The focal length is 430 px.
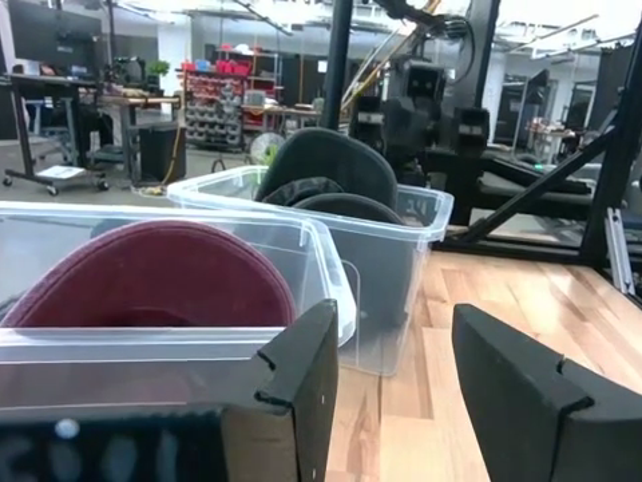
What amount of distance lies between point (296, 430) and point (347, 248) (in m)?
0.291

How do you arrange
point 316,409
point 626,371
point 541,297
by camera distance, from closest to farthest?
point 316,409, point 626,371, point 541,297

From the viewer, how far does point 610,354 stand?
1.364 ft

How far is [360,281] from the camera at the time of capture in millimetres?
352

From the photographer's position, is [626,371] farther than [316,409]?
Yes

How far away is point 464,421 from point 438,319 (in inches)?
5.95

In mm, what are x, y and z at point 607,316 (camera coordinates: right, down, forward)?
(349, 92, 492)

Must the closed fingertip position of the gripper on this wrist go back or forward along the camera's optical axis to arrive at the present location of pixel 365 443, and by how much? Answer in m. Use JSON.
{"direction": "forward", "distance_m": 0.191}

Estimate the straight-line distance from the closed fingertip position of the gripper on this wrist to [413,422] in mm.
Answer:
247

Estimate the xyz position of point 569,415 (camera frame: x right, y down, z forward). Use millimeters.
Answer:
(35, 25, 57)

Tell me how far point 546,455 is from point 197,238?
0.596 ft

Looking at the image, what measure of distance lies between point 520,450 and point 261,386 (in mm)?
46

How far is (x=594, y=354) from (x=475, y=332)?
16.69 inches

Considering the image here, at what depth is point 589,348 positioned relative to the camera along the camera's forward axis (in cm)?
42.4

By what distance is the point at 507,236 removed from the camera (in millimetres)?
702

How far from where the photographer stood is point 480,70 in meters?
0.799

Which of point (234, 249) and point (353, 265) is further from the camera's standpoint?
point (353, 265)

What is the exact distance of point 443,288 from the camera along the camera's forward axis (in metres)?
0.537

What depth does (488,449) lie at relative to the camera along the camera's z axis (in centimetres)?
8.3

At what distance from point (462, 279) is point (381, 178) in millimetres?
212

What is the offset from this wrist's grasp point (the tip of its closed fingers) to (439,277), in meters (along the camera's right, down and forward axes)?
(0.138, 0.029, 0.458)

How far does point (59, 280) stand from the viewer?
0.660 feet

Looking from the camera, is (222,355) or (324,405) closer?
(324,405)

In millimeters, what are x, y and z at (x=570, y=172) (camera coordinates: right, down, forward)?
(378, -105, 622)

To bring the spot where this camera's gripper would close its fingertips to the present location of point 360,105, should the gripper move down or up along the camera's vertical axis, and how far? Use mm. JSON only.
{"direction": "up", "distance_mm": 198}

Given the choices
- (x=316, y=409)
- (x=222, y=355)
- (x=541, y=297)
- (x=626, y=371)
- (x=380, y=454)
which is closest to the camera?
(x=316, y=409)

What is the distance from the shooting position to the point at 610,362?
0.403 meters
